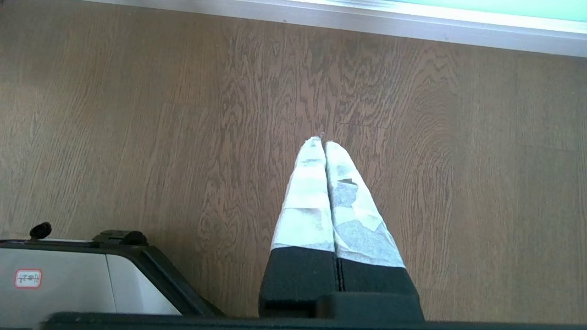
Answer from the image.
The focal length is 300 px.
the spot at pixel <570, 42> depth estimate (centimetres) = 65.2
camera-to-spot at pixel <425, 218> distance (centimetres) = 65.3
the spot at pixel <331, 111> observed depth (centimetres) = 67.8
the spot at pixel <425, 218>–the spot at pixel <443, 201> distance (centimetres) = 5.6
sensor-to-spot at pixel <535, 166> distance (centimetres) = 66.9
